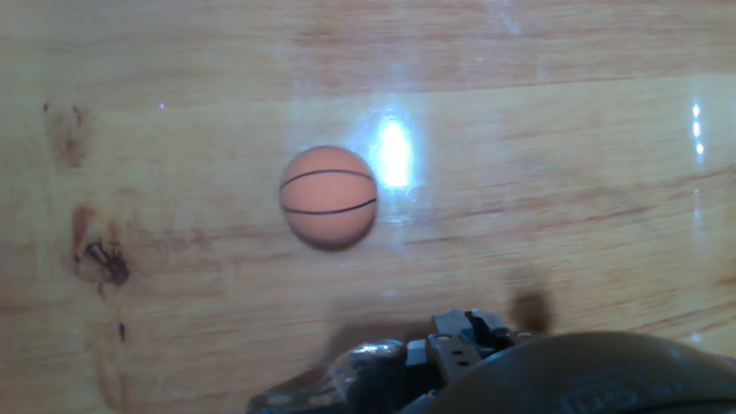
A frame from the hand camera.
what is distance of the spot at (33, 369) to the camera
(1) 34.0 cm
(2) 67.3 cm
(1) 34.0 cm
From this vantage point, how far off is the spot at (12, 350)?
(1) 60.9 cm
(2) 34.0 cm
(2) 34.0 cm
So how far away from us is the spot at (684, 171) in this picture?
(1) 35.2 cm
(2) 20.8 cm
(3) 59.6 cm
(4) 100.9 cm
(1) 35.2 cm
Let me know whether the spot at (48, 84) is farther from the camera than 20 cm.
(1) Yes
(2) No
(1) Yes
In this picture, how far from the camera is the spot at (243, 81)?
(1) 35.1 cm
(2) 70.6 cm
(1) 35.1 cm
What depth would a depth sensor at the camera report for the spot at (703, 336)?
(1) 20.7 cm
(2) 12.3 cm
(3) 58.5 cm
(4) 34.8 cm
(4) 34.8 cm
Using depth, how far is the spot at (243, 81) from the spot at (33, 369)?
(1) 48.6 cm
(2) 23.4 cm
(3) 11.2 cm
(2) 23.4 cm
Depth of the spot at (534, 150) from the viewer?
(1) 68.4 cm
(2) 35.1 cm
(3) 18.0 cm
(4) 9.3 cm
(2) 35.1 cm
